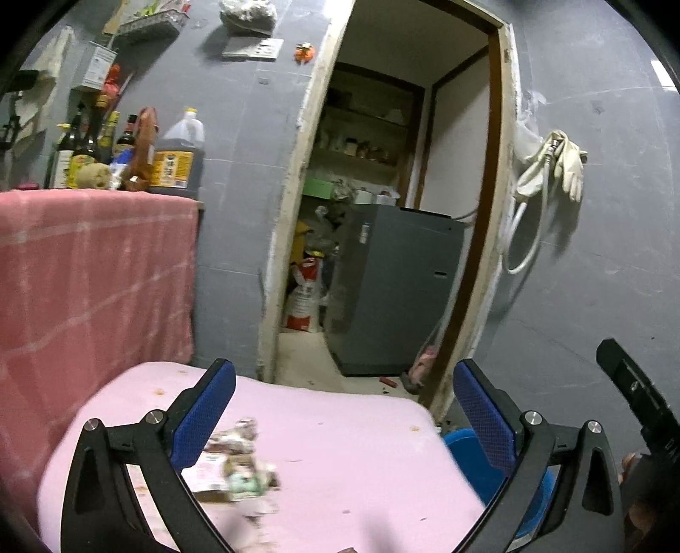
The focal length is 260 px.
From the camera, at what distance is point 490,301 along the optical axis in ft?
2.761

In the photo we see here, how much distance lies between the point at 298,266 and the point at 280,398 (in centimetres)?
132.9

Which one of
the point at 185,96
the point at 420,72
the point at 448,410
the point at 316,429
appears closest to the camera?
the point at 316,429

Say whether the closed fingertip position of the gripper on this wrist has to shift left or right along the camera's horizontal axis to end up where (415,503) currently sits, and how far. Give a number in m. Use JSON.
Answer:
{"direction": "right", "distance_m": 0.073}

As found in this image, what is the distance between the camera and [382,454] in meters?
0.255

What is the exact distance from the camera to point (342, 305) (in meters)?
1.355

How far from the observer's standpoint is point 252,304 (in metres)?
0.707

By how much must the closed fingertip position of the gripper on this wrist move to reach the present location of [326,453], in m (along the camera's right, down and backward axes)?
(-0.017, 0.151, -0.118)

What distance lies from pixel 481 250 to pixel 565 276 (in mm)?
338

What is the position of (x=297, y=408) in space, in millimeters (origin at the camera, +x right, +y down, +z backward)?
(-59, 161, -318)

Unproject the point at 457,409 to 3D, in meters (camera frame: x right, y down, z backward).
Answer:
(0.498, 0.527, -0.960)

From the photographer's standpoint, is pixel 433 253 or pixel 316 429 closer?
pixel 316 429

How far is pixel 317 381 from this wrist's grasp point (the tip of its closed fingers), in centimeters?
114.8

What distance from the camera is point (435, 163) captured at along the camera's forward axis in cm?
158.4

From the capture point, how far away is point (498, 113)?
728 millimetres

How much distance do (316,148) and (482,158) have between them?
1195 millimetres

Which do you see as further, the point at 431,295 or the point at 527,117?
the point at 431,295

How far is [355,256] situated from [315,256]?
1.723 feet

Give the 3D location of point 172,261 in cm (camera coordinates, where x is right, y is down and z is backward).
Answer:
(-34.6, -5.2, -45.3)

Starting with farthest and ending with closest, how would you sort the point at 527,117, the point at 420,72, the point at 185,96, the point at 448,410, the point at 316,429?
the point at 420,72
the point at 448,410
the point at 527,117
the point at 185,96
the point at 316,429

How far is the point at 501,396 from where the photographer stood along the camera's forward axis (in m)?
0.074

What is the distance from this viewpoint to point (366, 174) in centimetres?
189.3

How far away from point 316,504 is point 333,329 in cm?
127.7

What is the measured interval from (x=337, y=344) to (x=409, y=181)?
1334 mm

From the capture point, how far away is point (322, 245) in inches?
66.91

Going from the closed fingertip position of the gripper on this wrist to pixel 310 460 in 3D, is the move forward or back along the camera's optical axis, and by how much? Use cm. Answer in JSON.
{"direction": "forward", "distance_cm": 10.5}
